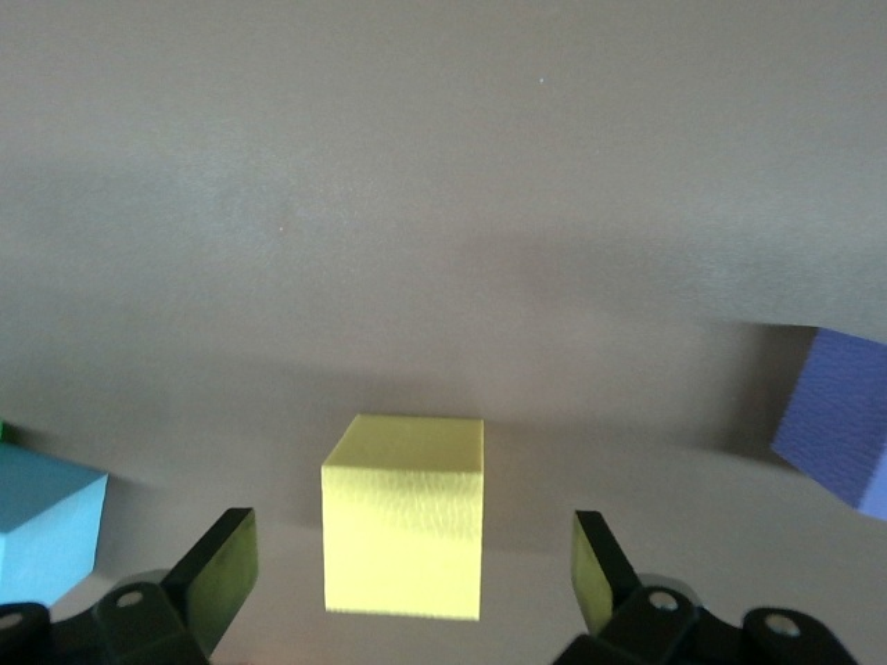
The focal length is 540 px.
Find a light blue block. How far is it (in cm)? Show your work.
Location: (45, 524)
Edge pixels: (54, 459), (54, 603)
Apparent size = 603 - 459 = 144 px
True size ≈ 6.9 cm
Depth = focal length * true size / apparent size = 540 * 6.9 / 144 = 25.9 cm
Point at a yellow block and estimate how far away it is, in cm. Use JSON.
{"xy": [404, 517], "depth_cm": 20.2}
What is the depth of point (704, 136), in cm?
22.7
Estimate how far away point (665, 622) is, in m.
0.098
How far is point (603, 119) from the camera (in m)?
0.229
